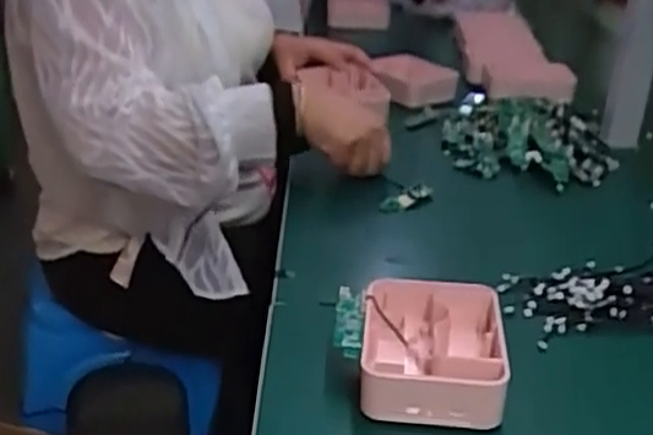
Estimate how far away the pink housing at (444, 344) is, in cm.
60.8
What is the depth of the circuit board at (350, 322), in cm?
61.9
